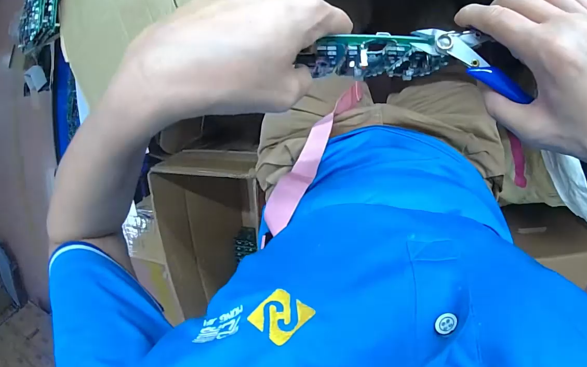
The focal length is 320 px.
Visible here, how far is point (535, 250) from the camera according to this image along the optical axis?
65.0 centimetres

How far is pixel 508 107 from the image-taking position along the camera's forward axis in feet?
0.516

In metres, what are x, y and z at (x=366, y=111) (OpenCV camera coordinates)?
(0.096, -0.097, 0.412)

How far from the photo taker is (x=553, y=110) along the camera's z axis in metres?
0.124

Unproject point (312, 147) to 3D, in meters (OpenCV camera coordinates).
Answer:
(0.022, -0.042, 0.377)

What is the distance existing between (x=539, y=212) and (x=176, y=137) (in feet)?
3.522

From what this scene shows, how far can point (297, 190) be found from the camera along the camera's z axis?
13.33 inches

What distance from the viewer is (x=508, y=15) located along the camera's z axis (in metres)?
0.126

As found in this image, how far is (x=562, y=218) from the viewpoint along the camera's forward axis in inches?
27.12

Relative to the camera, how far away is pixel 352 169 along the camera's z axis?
0.329 meters

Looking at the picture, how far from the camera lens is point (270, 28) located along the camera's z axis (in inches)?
5.48

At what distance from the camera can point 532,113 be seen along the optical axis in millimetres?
141

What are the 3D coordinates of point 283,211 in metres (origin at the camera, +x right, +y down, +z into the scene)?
(-0.010, 0.029, 0.331)
